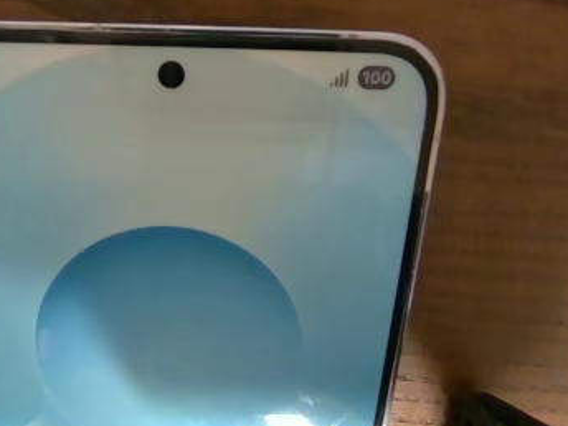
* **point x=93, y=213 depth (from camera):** 7.4 centimeters
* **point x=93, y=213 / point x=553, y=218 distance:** 7.1 centimeters
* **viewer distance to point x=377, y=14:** 7.8 centimeters
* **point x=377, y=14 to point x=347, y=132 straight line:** 1.7 centimeters
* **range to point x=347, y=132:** 7.7 centimeters
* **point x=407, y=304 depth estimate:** 8.9 centimeters
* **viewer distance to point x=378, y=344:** 8.7 centimeters
